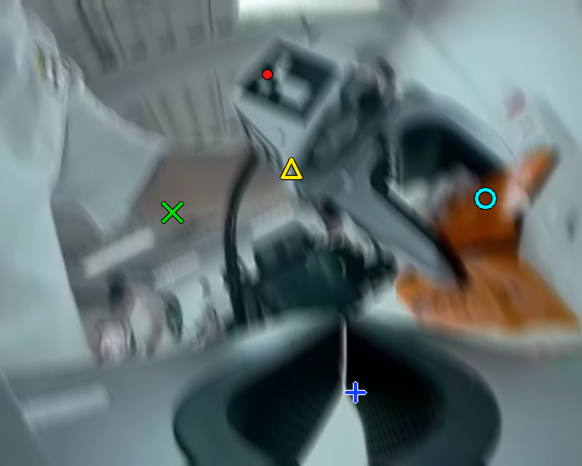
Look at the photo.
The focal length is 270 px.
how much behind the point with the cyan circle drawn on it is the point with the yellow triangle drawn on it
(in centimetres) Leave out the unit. 4.8
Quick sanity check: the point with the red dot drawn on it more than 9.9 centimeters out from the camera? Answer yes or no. Yes
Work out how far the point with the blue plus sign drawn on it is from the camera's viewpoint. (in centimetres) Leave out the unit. 8.5
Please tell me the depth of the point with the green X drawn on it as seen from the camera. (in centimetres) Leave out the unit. 32.8
